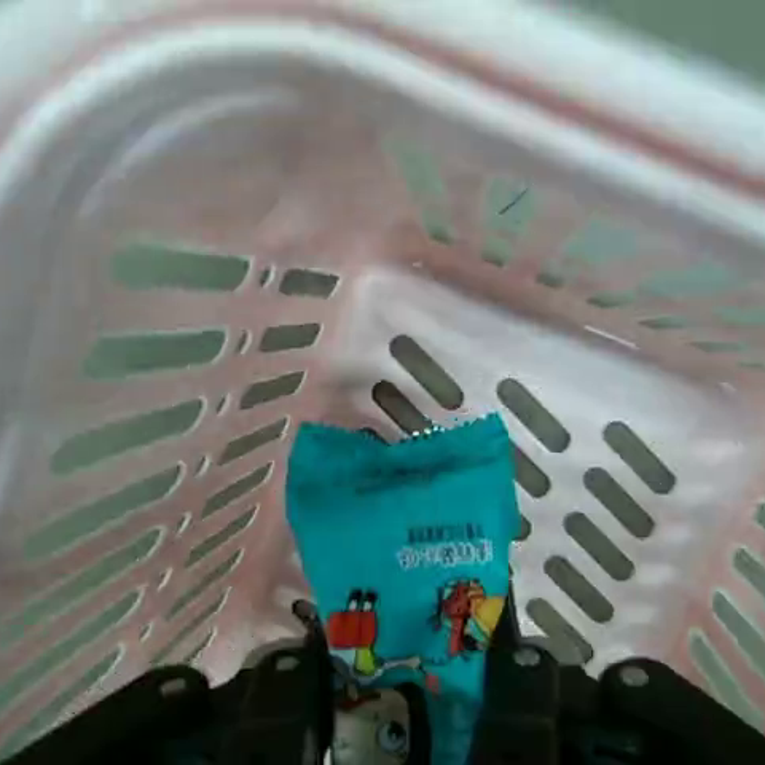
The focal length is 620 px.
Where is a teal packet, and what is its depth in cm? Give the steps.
Location: (408, 566)
Edges: (312, 597), (508, 587)
Span in the image = sqrt((508 - 312)^2 + (597 - 587)^2) = 196 px
True span ≈ 3.7 cm
Depth = focal length * true span / span in the image = 620 * 3.7 / 196 = 11.7 cm
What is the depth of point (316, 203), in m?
0.13
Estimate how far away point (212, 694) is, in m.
0.11
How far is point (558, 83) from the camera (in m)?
0.06
